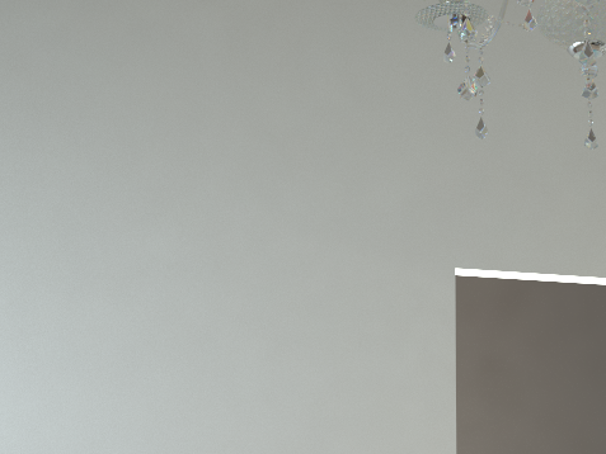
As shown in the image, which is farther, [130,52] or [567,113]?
[567,113]

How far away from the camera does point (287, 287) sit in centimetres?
355

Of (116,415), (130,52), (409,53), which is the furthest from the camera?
(409,53)

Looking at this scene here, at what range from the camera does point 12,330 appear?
3.30 meters

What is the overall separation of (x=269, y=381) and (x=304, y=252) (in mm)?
425

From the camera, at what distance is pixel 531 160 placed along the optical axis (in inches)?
152

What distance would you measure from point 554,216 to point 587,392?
197 centimetres

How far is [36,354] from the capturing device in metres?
3.31

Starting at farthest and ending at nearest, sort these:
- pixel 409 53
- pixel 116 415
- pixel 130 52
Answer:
pixel 409 53 → pixel 130 52 → pixel 116 415

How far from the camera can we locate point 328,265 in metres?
3.60

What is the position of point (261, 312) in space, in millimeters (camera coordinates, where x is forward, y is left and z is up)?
(3510, 131, -268)

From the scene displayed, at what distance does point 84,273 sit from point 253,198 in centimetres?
58

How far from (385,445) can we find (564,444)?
2.21 m

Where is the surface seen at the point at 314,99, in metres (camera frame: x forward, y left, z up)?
(3.71, -0.04, 0.41)

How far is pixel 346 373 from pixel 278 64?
1027 millimetres

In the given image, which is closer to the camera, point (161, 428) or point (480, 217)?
point (161, 428)

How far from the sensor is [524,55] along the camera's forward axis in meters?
3.94

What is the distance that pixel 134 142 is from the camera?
3516 mm

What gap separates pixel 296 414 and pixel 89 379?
0.64 metres

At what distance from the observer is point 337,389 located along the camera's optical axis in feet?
11.6

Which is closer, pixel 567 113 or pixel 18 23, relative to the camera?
pixel 18 23

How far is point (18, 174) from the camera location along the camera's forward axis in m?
3.40

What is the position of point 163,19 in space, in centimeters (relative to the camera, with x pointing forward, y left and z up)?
(363, 44, 66)
